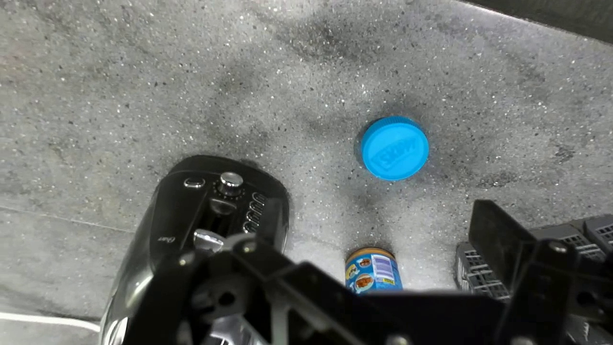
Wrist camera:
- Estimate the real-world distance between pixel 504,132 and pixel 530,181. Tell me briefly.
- approx 0.082 m
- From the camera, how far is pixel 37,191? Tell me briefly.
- About 0.451 m from the camera.
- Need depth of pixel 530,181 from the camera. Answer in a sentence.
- I'd estimate 0.425 m.
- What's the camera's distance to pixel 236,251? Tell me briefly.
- About 0.113 m.
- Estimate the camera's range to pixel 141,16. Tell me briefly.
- Close to 0.339 m.
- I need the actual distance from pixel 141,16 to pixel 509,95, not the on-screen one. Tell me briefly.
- approx 0.382 m
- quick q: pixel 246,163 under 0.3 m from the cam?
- no
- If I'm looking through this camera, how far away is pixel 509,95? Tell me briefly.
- Around 0.371 m.
